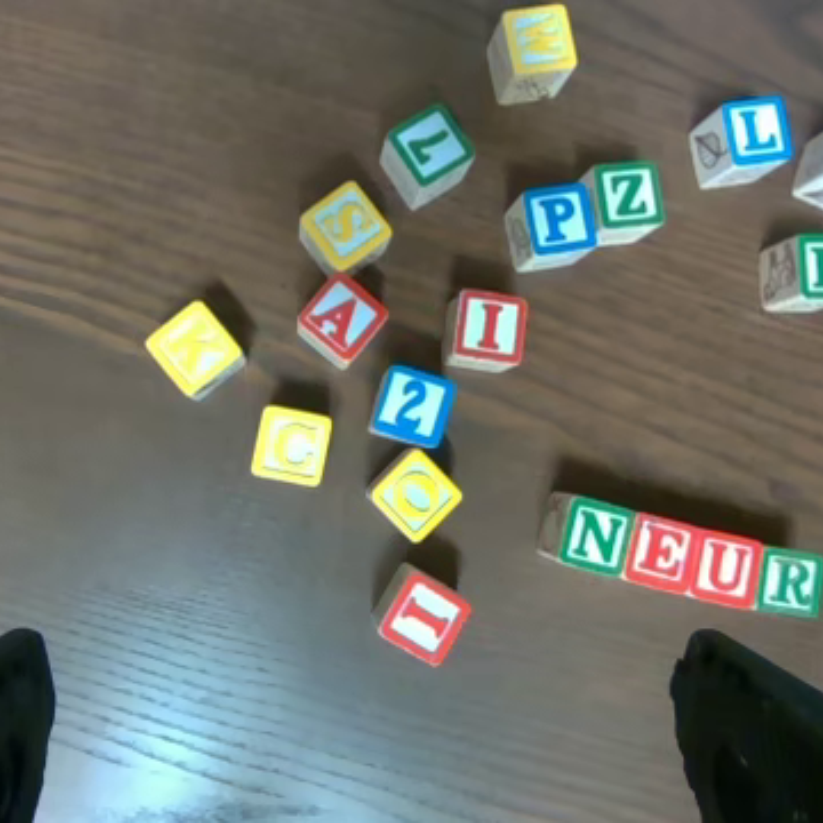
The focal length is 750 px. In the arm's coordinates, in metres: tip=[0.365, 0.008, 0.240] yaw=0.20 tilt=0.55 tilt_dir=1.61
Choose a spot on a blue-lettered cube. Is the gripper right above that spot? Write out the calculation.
Blue-lettered cube: pixel (414, 405)
Where the gripper would land: (300, 533)
Offset right in the image ≈ 0.047 m
Offset up in the image ≈ 0.056 m
Image right, in the arm's axes = (cos(yaw), sin(yaw)) = (cos(0.20), sin(0.20)) = (0.980, 0.199)
Image up, in the arm's axes = (-sin(yaw), cos(yaw)) = (-0.199, 0.980)
Move = offset right × image right + offset up × image up = 0.047 × (0.980, 0.199) + 0.056 × (-0.199, 0.980) = (0.035, 0.064) m
Goal = tip + move = (0.365, 0.008) + (0.035, 0.064) = (0.400, 0.072) m
Length of the move = √(0.035² + 0.064²) = 0.073 m
Lined up (within 0.02 m)? 0.073 ≥ 0.02, so no
